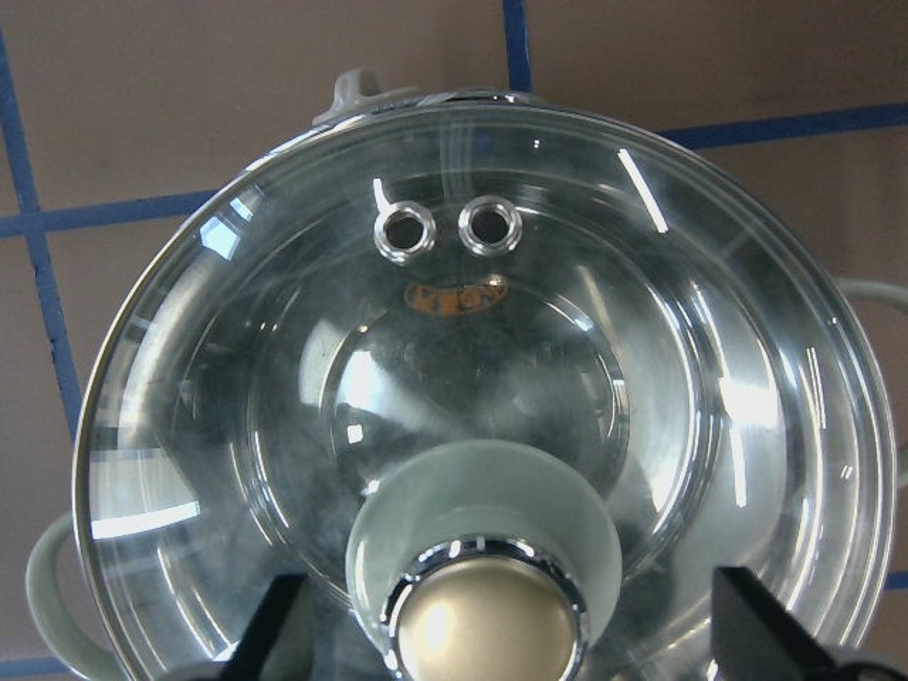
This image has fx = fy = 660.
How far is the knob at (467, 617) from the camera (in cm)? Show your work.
Real size ≈ 3.9 cm
Edge pixels: (392, 617), (575, 617)
Apparent size = 575 - 392 = 183 px
Distance from the camera = focal length × real size / apparent size = 660 × 3.9 / 183 = 14.1 cm
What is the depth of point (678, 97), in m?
0.301
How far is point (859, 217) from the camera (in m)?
0.310
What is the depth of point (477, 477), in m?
0.160
